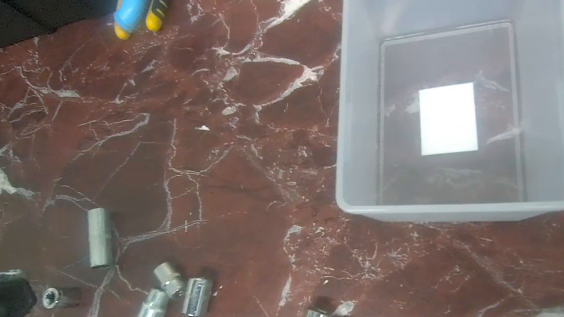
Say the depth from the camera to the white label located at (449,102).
0.249m

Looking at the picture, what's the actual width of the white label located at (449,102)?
0.036m

